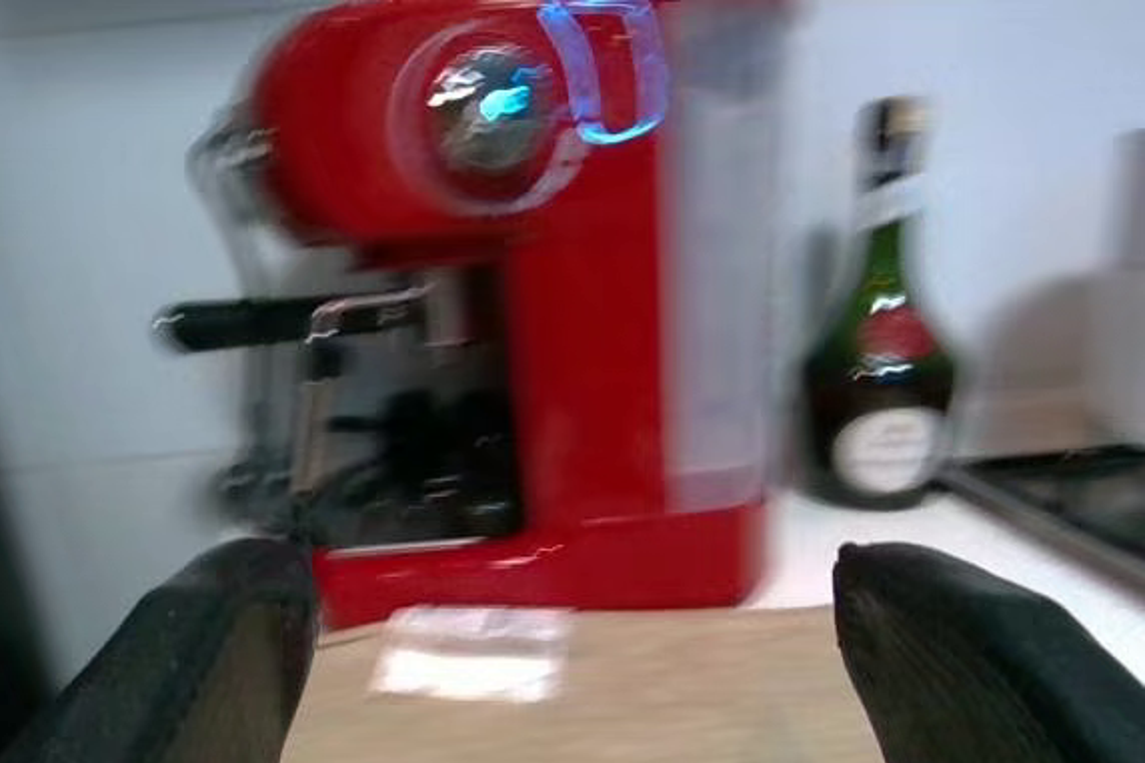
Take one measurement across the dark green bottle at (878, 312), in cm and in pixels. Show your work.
Actual size ~ 23.4 cm
Endpoints: (878, 103), (878, 507)
Apparent size = 507 - 103 = 404 px
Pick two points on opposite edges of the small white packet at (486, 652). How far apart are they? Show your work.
Actual size ~ 8.1 cm
Endpoints: (384, 649), (564, 656)
Apparent size = sqrt((564 - 384)**2 + (656 - 649)**2) = 180 px
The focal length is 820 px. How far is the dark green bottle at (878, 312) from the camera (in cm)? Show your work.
Distance from the camera = focal length * actual size / apparent size = 820 * 23.4 / 404 = 47.5 cm
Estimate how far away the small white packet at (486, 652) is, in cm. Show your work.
Distance from the camera = focal length * actual size / apparent size = 820 * 8.1 / 180 = 36.9 cm
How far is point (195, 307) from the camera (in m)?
0.436
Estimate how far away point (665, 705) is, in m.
0.321
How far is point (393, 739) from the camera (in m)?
0.313
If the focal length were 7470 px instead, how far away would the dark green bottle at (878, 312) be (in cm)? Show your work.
Distance from the camera = focal length * actual size / apparent size = 7470 * 23.4 / 404 = 432.7 cm
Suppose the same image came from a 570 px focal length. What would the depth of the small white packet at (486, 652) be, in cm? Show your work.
Distance from the camera = focal length * actual size / apparent size = 570 * 8.1 / 180 = 25.6 cm
